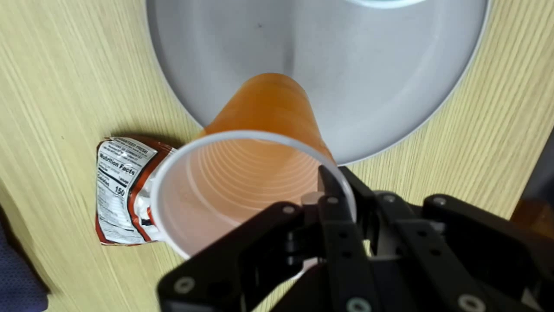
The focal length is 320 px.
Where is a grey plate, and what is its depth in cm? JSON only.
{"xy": [375, 61], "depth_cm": 27.2}
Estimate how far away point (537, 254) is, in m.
0.096
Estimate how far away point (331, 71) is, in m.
0.278
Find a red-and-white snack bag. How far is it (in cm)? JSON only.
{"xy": [131, 155], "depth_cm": 29.0}
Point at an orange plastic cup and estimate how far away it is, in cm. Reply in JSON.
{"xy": [245, 168], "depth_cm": 20.4}
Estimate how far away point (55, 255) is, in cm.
42.9
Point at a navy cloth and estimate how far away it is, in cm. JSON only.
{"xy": [22, 289], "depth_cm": 42.7}
